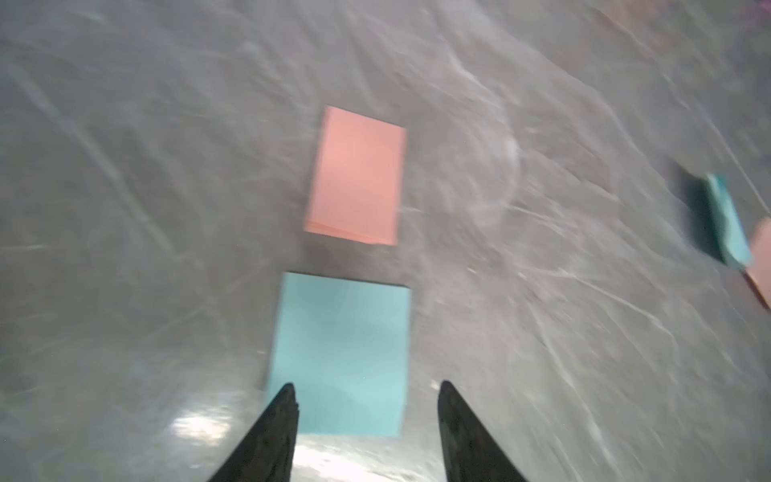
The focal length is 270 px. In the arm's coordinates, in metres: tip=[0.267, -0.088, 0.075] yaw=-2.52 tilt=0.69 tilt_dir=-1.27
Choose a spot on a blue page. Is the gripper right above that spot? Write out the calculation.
Blue page: at (341, 340)
Where the gripper would land: (346, 358)
Offset right in the picture ≈ -0.003 m
Offset up in the picture ≈ 0.010 m
Picture right, in the arm's axes = (cos(yaw), sin(yaw)) = (cos(-2.52), sin(-2.52)) = (-0.813, -0.582)
Picture up, in the arm's axes = (-sin(yaw), cos(yaw)) = (0.582, -0.813)
Move = offset right × picture right + offset up × picture up = -0.003 × (-0.813, -0.582) + 0.010 × (0.582, -0.813) = (0.008, -0.006) m
New position = tip + move = (0.267, -0.088) + (0.008, -0.006) = (0.275, -0.094) m
Length of the move = √(0.008² + (-0.006)²) = 0.010 m
Lined up (within 0.02 m)? 0.010 < 0.02, so yes
